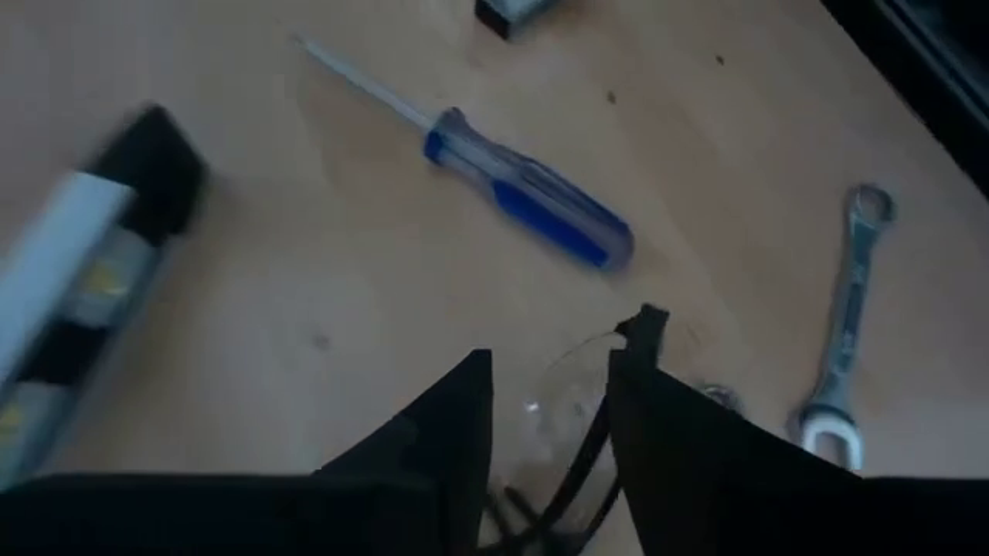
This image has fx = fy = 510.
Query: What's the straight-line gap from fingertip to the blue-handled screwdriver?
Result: 11 cm
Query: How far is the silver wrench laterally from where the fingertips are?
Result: Right: 14 cm
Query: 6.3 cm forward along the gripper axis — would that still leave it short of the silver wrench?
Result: Yes
